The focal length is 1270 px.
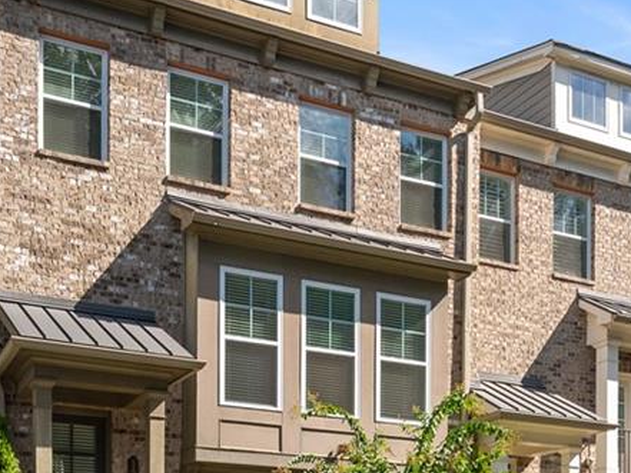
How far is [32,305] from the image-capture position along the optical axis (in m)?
16.5

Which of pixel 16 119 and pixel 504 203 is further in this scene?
pixel 504 203

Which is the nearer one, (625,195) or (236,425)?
(236,425)

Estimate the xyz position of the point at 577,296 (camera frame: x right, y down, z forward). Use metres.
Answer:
(4.64, 1.08, 22.93)

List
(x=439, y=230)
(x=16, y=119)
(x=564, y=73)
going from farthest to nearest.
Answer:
(x=564, y=73) → (x=439, y=230) → (x=16, y=119)

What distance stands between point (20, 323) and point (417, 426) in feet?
20.5

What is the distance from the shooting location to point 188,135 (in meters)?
18.7

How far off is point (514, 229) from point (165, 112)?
23.2ft

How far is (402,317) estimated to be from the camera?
1926cm

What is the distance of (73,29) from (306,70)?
3.91m

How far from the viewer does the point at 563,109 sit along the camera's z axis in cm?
2514

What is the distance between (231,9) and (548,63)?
7692 millimetres

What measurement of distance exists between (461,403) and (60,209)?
594cm

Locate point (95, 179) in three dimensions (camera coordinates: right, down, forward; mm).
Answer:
(-3050, -794, 17496)

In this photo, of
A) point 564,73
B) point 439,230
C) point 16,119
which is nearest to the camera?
point 16,119

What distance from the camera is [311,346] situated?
1824 centimetres

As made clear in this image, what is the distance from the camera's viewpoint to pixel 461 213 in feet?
69.3

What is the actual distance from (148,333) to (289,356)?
7.47ft

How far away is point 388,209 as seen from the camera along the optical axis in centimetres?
2032

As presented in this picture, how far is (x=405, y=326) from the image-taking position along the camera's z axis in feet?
63.3

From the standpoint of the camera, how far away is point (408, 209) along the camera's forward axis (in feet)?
67.9

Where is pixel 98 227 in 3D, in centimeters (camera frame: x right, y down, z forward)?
(-299, -12, 1736)

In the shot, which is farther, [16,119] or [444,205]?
[444,205]
